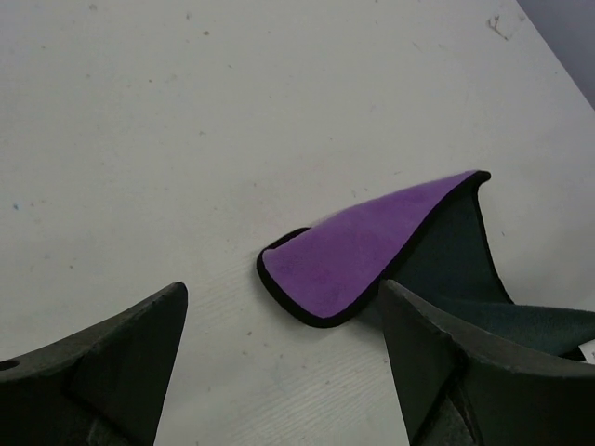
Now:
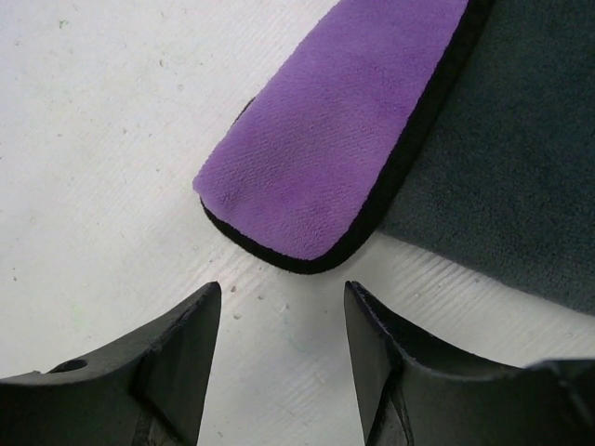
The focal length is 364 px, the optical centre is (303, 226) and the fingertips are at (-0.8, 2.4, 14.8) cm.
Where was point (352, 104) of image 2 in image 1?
[363, 249]
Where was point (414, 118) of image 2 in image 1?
[390, 268]
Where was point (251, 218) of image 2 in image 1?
[292, 284]
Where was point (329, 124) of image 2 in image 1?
[350, 254]
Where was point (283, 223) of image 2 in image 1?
[311, 293]
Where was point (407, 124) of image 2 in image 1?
[384, 269]
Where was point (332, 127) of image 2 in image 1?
[351, 256]
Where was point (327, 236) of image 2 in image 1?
[335, 307]
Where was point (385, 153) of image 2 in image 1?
[372, 278]
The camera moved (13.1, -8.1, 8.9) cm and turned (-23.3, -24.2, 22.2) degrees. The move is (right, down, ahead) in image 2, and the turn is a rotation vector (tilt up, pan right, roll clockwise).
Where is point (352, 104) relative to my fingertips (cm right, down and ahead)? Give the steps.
In image 1: (363, 249)
Lens distortion: small
Corrected for the turn = (363, 249) rotated by (23.3, 24.2, -22.2) degrees = (528, 18)
Shift in x = 528 − 352 = 176 px
Pixels from centre = 528 − 303 = 225 px
Depth = (focal length × move right − pixels from centre × move ahead) ÷ shift = (364 × 13.1 − 225 × 8.9) ÷ 176 = (4768.4 − 2002.5) ÷ 176 = 2765.9 ÷ 176 = 15.7 cm
Right of the camera = (x − centre x) × depth ÷ focal length = (352 − 303) × 15.7 ÷ 364 = 2.1 cm
Down from the camera = (y − centre y) × depth ÷ focal length = (104 − 226) × 15.7 ÷ 364 = -5.3 cm
Offset = (right, down, depth) − fingertips = (2.1, -5.3, 15.7) − (-0.8, 2.4, 14.8) = (2.9, -7.7, 0.9) cm
Between the fingers? no
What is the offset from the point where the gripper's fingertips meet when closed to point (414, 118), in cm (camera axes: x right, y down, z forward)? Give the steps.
In image 1: (390, 268)
Lens distortion: small
Corrected for the turn = (390, 268) rotated by (23.3, 24.2, -22.2) degrees = (574, 24)
Shift in x = 574 − 414 = 160 px
Pixels from centre = 574 − 303 = 271 px
Depth = (focal length × move right − pixels from centre × move ahead) ÷ shift = (364 × 13.1 − 271 × 8.9) ÷ 160 = (4768.4 − 2411.9) ÷ 160 = 2356.5 ÷ 160 = 14.7 cm
Right of the camera = (x − centre x) × depth ÷ focal length = (414 − 303) × 14.7 ÷ 364 = 4.5 cm
Down from the camera = (y − centre y) × depth ÷ focal length = (118 − 226) × 14.7 ÷ 364 = -4.4 cm
Offset = (right, down, depth) − fingertips = (4.5, -4.4, 14.7) − (-0.8, 2.4, 14.8) = (5.3, -6.8, -0.1) cm
Between the fingers? no
